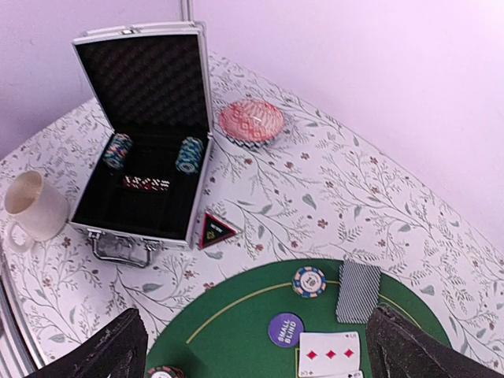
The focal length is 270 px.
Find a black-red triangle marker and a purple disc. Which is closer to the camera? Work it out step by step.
Black-red triangle marker: pixel (216, 231), depth ≈ 39.4 cm
Purple disc: pixel (286, 327), depth ≈ 31.7 cm
Comparison: 31.7 < 39.4
Closer: purple disc
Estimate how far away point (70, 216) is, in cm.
39.4
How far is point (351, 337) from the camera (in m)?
0.310
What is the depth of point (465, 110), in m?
0.338
